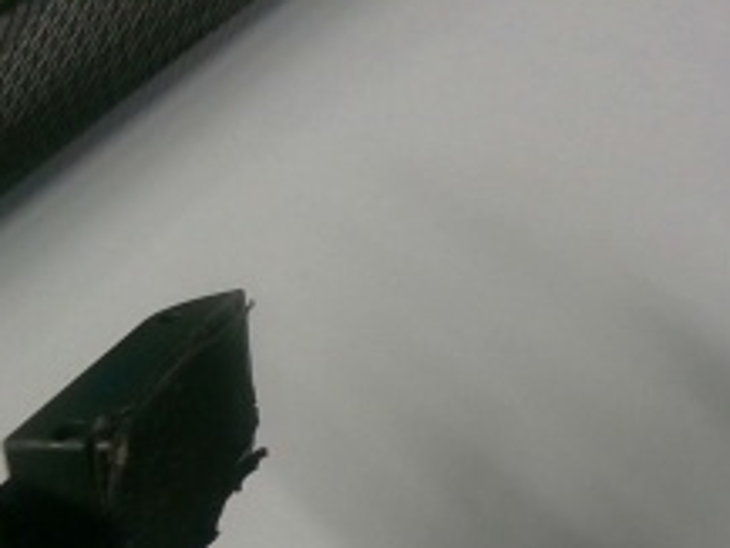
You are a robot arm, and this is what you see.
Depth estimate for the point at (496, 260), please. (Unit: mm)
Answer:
211 mm
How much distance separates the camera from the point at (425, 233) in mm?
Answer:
222 mm
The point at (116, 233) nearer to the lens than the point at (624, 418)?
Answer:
no
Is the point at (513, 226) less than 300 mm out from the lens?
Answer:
yes
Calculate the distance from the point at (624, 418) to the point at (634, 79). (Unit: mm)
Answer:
121 mm
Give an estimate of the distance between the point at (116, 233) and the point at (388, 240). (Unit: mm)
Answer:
90 mm
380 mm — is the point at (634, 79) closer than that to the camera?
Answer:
yes
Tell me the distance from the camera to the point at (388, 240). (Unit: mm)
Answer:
223 mm
